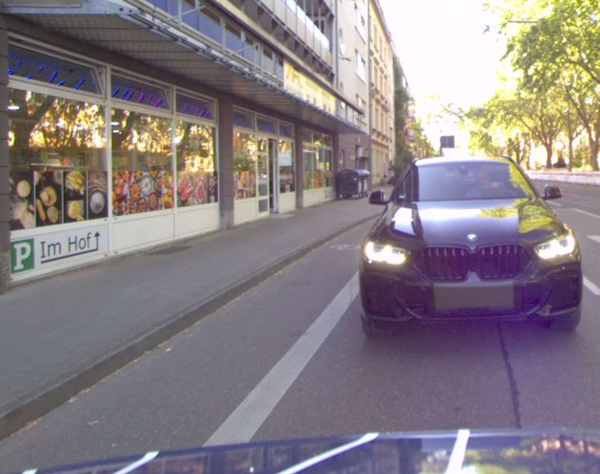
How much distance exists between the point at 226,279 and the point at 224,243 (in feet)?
12.0

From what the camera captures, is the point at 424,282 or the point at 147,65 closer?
the point at 424,282

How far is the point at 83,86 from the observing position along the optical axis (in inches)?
401

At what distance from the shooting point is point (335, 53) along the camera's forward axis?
24447mm

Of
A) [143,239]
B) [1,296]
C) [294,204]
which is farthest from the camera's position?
[294,204]

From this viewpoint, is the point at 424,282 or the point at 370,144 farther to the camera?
the point at 370,144

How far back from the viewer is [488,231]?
437 cm

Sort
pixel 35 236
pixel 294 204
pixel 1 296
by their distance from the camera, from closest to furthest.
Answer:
pixel 1 296 → pixel 35 236 → pixel 294 204

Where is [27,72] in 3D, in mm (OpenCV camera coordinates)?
(-3710, -2481, 9007)

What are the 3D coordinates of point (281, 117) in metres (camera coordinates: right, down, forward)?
(-0.35, -3.72, 16.80)

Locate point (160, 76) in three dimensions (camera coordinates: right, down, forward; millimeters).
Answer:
(-2189, -2824, 9937)

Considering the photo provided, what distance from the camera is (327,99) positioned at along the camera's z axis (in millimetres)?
17161

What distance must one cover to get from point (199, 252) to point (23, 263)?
3.39 meters

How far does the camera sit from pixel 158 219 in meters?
10.6

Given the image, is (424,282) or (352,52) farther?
(352,52)

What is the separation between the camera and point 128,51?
25.8 feet

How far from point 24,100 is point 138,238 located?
3.10m

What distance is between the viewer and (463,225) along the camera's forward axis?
468cm

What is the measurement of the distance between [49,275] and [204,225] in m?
4.47

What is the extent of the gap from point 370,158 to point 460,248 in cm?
3311

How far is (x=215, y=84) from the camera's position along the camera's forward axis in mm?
10518

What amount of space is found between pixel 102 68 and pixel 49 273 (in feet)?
9.81

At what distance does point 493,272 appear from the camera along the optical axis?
4052mm
